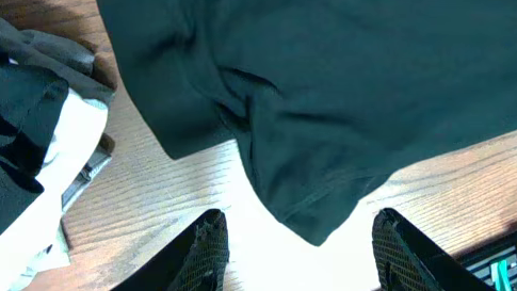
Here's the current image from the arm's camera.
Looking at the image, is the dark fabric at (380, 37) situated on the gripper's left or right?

right

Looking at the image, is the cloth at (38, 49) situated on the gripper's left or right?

left

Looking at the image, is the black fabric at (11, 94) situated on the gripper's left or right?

left

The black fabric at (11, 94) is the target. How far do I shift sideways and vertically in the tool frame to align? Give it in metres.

left 0.204 metres, then down 0.028 metres

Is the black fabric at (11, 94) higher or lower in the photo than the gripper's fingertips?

higher

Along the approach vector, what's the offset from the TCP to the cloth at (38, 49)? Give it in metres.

0.210 metres

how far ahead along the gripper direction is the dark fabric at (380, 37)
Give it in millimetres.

261 millimetres

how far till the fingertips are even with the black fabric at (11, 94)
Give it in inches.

5.9 inches

